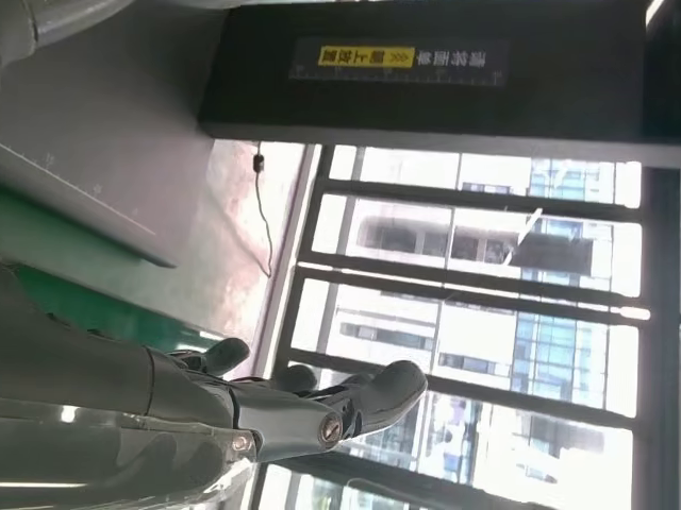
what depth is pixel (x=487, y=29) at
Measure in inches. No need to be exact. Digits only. 17
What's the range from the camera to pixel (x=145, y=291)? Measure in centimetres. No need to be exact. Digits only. 46
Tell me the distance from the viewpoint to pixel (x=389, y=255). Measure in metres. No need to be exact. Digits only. 3.07
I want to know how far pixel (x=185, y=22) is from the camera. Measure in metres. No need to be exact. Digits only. 0.42
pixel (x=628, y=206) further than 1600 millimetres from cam yes
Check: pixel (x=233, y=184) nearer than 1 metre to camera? yes
